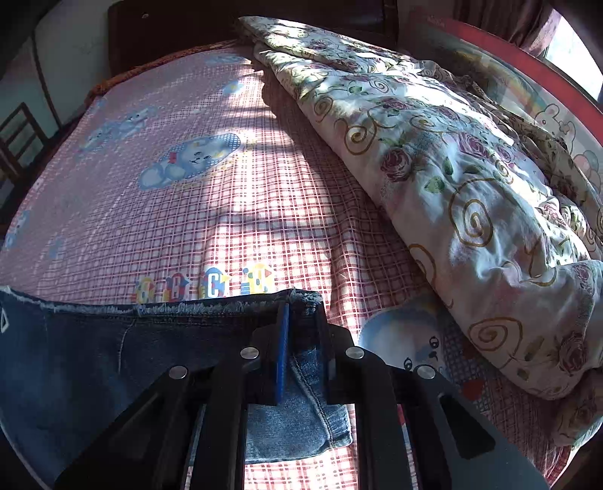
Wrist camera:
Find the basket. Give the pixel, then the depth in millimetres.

Not found.

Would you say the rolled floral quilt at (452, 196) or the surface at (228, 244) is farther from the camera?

The surface at (228, 244).

